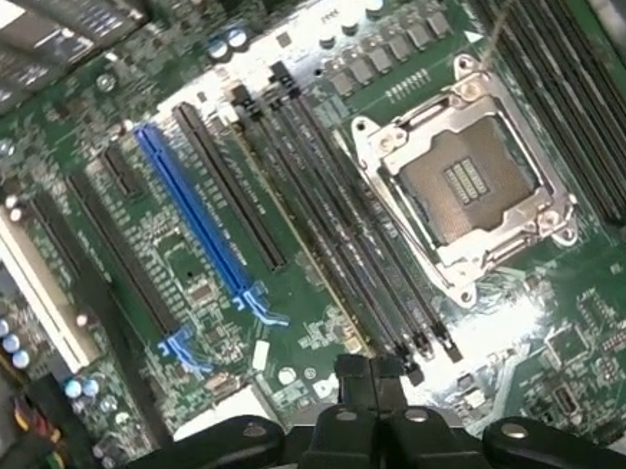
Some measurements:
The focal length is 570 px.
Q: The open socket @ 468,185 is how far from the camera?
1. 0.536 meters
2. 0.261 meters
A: 2
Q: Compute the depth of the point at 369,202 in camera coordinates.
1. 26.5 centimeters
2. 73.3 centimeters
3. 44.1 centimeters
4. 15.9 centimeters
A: 1
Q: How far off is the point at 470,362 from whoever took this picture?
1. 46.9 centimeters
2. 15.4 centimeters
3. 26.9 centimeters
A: 3
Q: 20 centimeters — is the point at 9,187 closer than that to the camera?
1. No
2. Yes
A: 1
